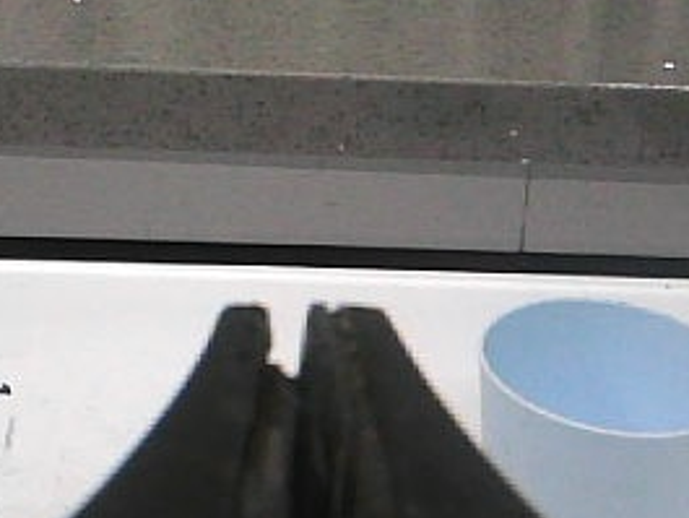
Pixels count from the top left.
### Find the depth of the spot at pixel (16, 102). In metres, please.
0.567 meters

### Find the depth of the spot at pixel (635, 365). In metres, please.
0.416 meters

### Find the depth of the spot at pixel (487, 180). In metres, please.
0.602 meters

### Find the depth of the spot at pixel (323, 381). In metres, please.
0.113 meters

